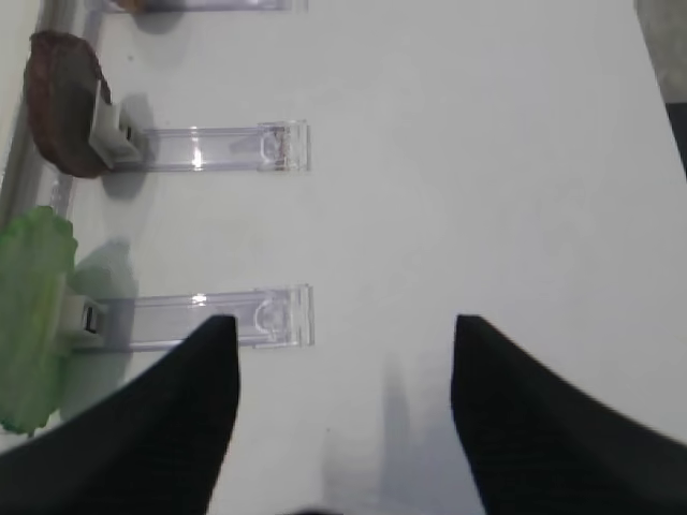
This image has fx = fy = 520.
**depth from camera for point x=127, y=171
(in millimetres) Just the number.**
377

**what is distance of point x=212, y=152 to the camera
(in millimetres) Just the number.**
383

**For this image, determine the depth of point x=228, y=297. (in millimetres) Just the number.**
344

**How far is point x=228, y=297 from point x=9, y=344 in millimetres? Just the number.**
126

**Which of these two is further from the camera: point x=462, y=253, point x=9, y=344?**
point x=462, y=253

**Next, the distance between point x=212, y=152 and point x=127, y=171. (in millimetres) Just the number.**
61

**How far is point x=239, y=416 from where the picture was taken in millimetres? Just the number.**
316

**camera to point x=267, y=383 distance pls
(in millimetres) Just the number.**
324

